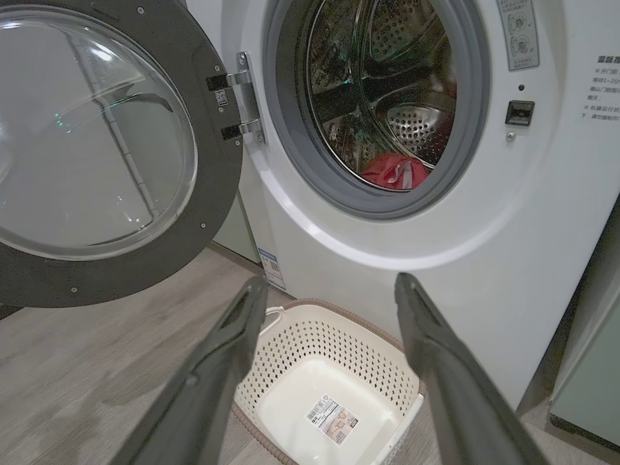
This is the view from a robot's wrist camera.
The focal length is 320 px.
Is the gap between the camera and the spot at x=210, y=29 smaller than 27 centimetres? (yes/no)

No

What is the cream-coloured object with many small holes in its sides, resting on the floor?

A plastic basket

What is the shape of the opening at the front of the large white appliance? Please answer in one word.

Round

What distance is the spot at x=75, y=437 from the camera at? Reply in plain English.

It's roughly 59.7 centimetres from the lens.

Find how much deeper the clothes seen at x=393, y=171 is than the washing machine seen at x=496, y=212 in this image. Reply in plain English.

By about 25.4 centimetres.

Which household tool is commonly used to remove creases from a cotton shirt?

A clothes iron

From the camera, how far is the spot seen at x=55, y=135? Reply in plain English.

That's 38.0 centimetres.

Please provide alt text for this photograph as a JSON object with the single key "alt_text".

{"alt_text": "A gripper reaches towards an open front-loading washing machine with a red cloth inside and a cream basket on the floor below."}

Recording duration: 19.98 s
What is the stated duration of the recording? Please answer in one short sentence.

The stated duration of the recording is 19.98 seconds.

